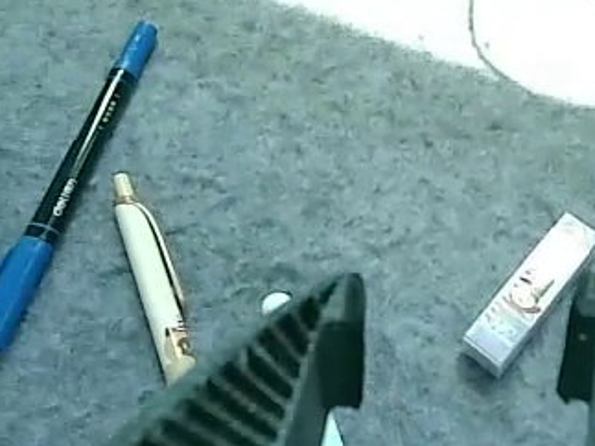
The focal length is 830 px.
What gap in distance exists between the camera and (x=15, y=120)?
34.7 centimetres

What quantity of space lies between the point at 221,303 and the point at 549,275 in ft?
0.376

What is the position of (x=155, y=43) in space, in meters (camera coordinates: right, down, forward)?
(-0.059, -0.075, 0.353)

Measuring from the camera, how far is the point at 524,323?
0.883ft

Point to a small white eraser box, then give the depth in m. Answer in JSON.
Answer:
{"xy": [529, 292], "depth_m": 0.273}

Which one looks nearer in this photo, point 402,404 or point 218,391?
point 218,391

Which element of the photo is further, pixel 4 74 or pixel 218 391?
pixel 4 74

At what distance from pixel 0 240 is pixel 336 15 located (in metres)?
0.156

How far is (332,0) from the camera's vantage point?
356mm

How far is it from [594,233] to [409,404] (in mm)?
86

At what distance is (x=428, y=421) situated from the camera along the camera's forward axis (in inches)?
10.86

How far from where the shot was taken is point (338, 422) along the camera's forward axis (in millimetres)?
279

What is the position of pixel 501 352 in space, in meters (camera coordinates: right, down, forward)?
(0.066, 0.042, 0.266)

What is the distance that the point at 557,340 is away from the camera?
28.1cm

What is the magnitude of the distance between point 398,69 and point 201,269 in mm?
113

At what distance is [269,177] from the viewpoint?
322 millimetres

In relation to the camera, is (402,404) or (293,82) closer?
(402,404)

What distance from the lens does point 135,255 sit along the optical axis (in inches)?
12.05
